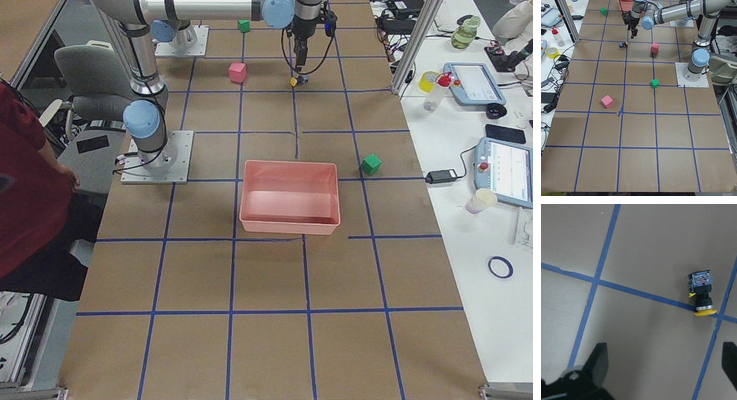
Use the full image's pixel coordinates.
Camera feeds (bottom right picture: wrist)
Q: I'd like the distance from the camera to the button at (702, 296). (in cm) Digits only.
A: 32.1
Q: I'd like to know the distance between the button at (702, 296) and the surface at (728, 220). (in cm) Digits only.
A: 15.2
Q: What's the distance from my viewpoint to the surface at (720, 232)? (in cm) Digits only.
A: 34.2
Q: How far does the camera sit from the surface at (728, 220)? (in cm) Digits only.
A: 34.2
